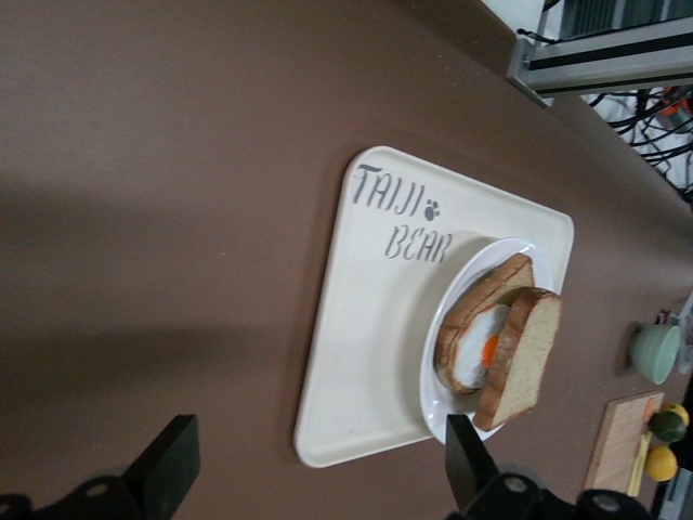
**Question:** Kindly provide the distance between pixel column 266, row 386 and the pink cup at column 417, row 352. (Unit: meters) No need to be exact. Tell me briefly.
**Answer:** I don't see a pink cup.

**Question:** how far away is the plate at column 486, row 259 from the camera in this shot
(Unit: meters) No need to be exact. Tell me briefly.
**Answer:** About 0.41 metres.

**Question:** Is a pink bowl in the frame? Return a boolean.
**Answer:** false

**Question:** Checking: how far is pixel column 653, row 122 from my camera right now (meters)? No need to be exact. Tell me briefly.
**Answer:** Roughly 0.65 metres.

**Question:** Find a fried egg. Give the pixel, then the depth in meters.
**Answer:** column 476, row 341, 0.41 metres

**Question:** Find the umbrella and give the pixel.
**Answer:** I don't see the umbrella anywhere in the frame.

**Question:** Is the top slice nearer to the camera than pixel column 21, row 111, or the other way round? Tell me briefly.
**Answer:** Pixel column 21, row 111 is closest.

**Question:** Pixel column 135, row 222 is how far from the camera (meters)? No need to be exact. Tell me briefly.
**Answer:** The camera is 0.23 metres from pixel column 135, row 222.

